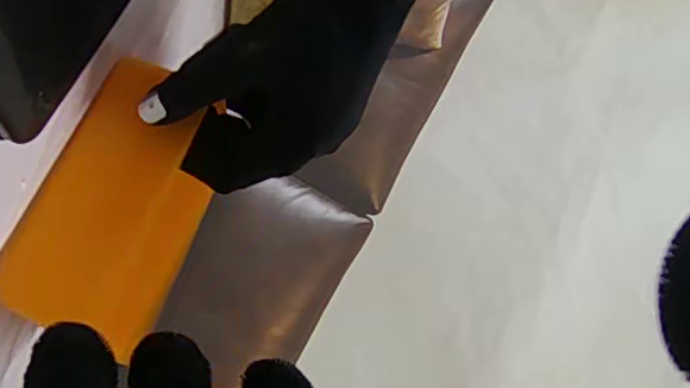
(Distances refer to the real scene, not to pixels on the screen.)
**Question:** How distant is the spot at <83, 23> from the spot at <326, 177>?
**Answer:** 538 millimetres

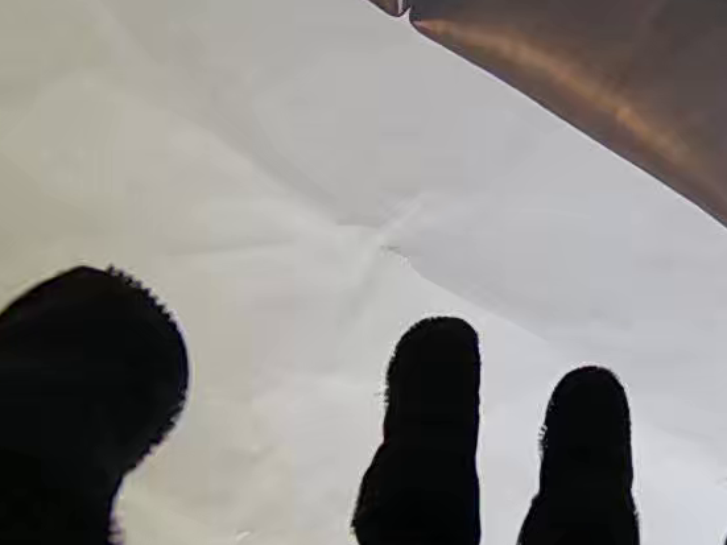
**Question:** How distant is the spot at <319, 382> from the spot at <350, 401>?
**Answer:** 37 millimetres

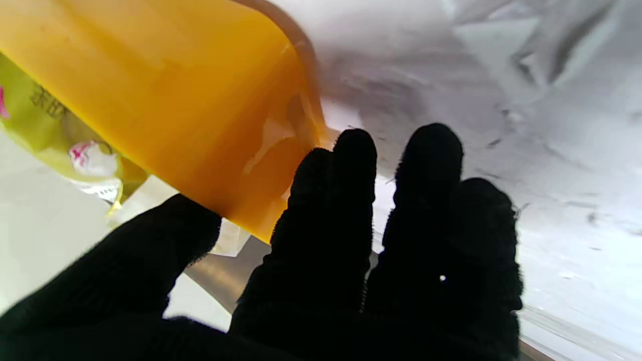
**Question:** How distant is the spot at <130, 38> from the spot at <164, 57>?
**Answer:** 14 millimetres

